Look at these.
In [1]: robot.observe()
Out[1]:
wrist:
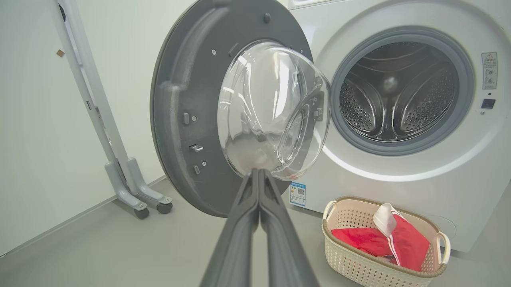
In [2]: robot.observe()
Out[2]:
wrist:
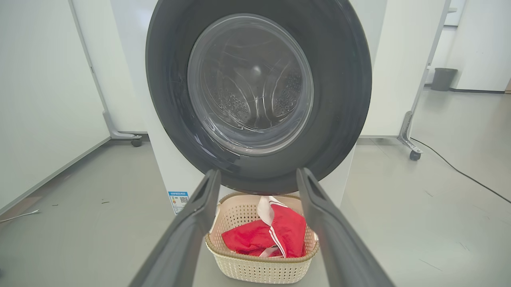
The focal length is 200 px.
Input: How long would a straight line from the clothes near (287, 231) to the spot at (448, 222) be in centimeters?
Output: 54.8 cm or so.
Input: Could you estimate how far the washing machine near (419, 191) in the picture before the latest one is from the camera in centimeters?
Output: Looks like 51.8 cm.
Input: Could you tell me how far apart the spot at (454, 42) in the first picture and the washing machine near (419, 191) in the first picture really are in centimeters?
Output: Looks like 36.5 cm.
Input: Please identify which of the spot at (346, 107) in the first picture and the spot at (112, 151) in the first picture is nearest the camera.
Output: The spot at (346, 107) in the first picture sits closer.
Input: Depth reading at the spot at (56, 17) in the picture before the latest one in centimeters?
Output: Around 59.4 cm.
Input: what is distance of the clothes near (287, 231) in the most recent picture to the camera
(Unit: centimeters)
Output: The depth is 44.3 cm.
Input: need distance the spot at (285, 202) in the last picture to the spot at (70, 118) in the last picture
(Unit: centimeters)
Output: I get 98.9 cm.
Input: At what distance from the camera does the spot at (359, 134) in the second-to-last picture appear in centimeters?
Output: 56.4 cm, roughly.
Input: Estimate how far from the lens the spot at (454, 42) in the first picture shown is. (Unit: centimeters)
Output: That's 38.8 cm.
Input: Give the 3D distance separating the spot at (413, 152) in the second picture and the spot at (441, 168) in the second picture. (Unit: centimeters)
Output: Somewhere around 12.4 cm.
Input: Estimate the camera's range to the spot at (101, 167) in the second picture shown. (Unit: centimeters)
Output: Somewhere near 82.6 cm.
